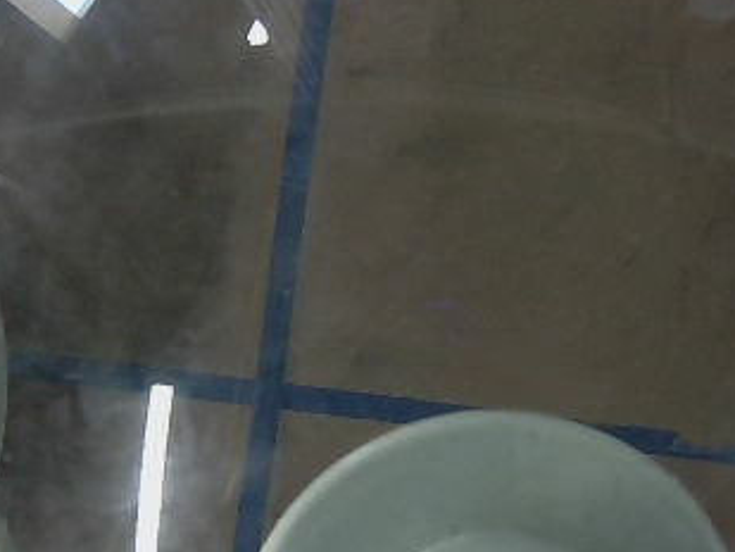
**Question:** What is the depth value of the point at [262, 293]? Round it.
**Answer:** Measured from the camera, the point at [262, 293] is 35 cm away.

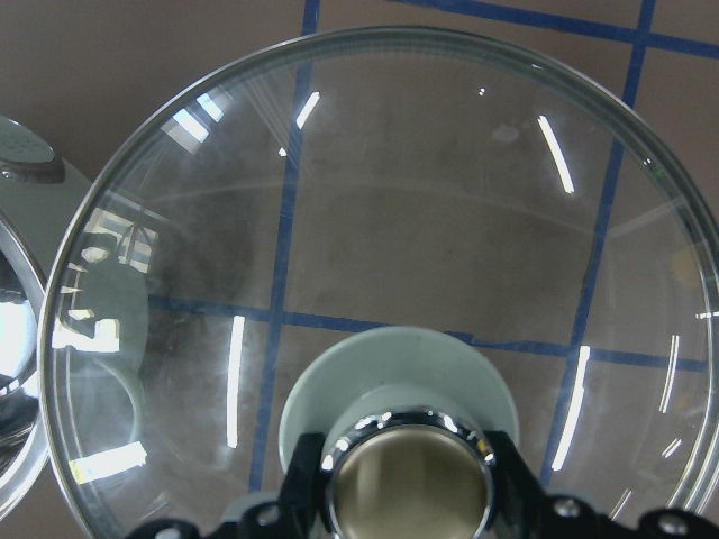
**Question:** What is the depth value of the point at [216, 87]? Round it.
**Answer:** Measured from the camera, the point at [216, 87] is 17 cm away.

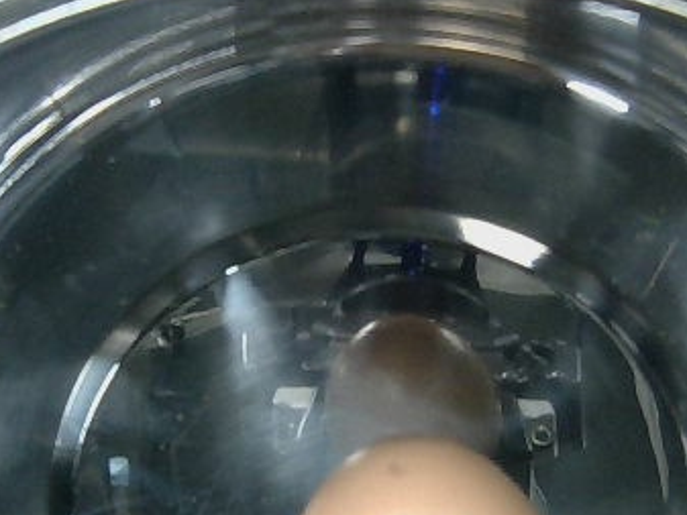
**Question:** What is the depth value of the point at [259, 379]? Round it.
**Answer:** Measured from the camera, the point at [259, 379] is 19 cm away.

